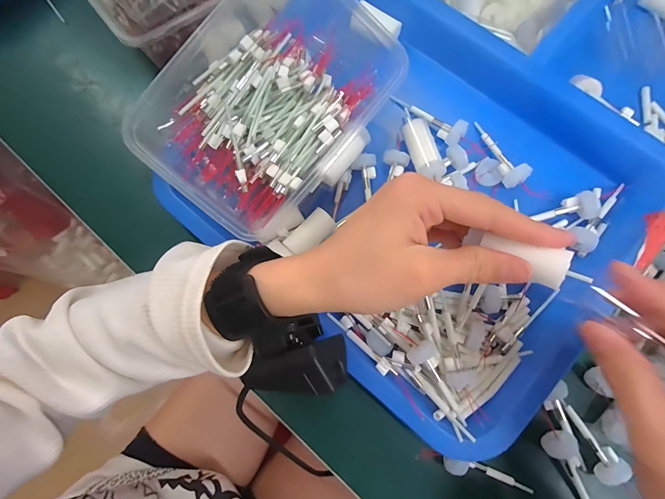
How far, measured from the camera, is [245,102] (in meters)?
0.224

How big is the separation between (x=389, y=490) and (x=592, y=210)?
0.266 meters

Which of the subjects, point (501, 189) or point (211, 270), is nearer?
point (211, 270)

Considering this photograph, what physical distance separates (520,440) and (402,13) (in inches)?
13.65

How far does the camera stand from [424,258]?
0.153 meters

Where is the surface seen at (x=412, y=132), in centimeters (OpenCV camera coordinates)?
(6.2, -9.1, 24.9)

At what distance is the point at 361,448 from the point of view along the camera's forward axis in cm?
26.4

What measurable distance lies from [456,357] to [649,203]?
178 millimetres

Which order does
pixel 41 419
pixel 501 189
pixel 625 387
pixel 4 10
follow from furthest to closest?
pixel 4 10 → pixel 501 189 → pixel 41 419 → pixel 625 387

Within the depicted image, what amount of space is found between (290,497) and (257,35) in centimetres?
48.7

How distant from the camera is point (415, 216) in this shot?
154 mm

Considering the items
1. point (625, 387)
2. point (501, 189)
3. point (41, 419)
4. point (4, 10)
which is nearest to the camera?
point (625, 387)

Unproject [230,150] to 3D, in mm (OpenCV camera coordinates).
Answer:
(-72, -69, 223)

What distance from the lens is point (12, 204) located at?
23.91 inches

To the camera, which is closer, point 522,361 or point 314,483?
point 522,361

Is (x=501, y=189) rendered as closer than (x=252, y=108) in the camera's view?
No

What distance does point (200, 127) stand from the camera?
0.717ft

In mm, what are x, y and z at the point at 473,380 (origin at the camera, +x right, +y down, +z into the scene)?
(93, 87, 211)

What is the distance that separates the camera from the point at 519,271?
15.6 centimetres

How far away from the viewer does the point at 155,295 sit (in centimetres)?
18.9

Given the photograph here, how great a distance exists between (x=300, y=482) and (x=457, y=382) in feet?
0.998

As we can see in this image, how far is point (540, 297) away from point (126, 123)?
0.310 metres

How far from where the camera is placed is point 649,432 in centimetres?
13.7
